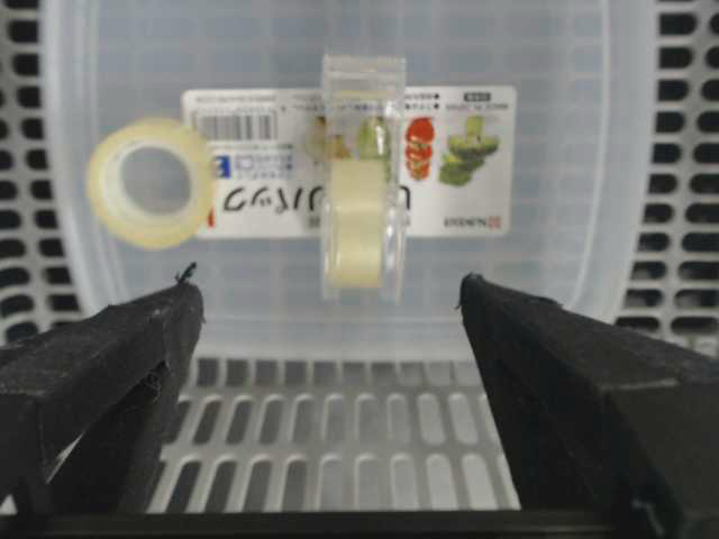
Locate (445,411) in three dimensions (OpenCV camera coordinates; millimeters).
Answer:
(39, 57, 279)

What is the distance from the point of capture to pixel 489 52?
24.0 centimetres

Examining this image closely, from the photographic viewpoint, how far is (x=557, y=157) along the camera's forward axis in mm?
251

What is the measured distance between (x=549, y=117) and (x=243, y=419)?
6.40 inches

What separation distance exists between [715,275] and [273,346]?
16.9 centimetres

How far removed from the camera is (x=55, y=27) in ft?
0.791

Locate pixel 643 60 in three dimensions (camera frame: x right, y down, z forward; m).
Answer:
(0.100, -0.069, 0.240)

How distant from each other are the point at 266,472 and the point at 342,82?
15.8 cm

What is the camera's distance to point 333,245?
22.4 centimetres

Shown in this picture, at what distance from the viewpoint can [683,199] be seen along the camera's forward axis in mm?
258

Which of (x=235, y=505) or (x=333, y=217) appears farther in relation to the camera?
(x=235, y=505)

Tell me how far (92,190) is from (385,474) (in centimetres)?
15.4

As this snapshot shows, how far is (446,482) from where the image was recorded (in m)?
0.284

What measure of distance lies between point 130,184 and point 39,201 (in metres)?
0.040

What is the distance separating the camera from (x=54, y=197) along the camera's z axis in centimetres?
26.7

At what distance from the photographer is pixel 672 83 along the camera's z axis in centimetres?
24.3

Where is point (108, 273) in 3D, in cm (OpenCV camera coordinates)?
(-8.9, 0.3, 26.7)

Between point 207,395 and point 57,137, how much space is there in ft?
0.366

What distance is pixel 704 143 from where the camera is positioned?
250mm
